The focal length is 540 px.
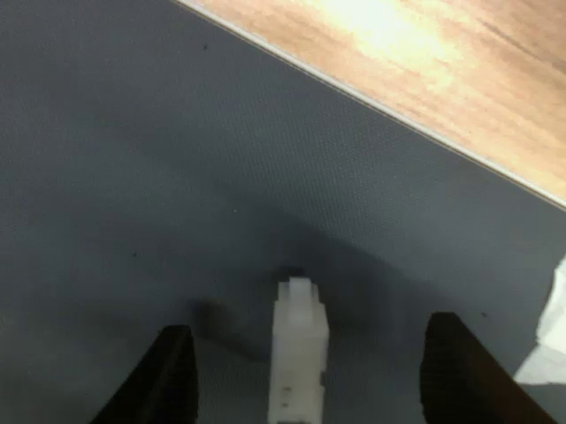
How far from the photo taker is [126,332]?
135 mm

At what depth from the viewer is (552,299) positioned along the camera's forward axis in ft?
0.437

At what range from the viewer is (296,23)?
11.4 centimetres

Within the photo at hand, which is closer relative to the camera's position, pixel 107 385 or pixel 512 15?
pixel 512 15

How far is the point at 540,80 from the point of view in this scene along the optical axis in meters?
0.120

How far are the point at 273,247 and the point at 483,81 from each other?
0.198 feet

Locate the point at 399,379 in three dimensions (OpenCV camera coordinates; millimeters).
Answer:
(30, 43, 140)

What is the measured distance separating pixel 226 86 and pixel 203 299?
0.052 meters

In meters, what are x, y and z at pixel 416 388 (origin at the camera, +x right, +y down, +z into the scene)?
(0.035, 0.046, 0.141)

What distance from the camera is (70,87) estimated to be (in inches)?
4.60

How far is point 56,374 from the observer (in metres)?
0.138

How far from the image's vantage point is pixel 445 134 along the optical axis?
122 millimetres

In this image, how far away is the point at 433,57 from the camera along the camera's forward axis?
4.64 inches

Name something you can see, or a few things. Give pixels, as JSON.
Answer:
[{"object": "white terminal", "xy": [300, 354]}]

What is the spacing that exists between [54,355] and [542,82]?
133 millimetres

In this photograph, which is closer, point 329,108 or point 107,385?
point 329,108

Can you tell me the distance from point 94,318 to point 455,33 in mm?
107
